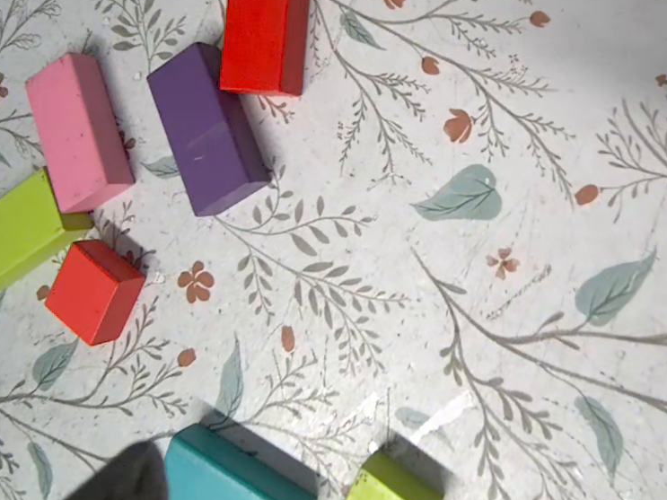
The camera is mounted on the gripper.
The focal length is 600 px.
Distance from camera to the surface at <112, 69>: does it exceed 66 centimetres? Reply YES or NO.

NO.

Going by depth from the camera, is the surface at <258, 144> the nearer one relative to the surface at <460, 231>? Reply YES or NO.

NO.

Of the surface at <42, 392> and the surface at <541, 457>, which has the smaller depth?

surface at <541, 457>

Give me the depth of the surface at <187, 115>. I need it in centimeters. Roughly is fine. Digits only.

26

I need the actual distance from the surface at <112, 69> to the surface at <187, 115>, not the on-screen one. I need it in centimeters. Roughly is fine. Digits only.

6

